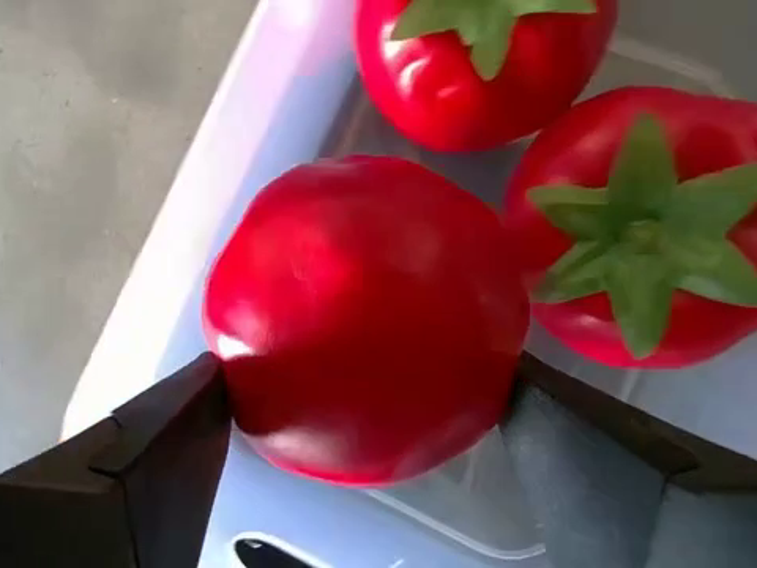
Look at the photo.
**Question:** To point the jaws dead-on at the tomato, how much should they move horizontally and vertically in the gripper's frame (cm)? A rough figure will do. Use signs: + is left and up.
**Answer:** +0, +2

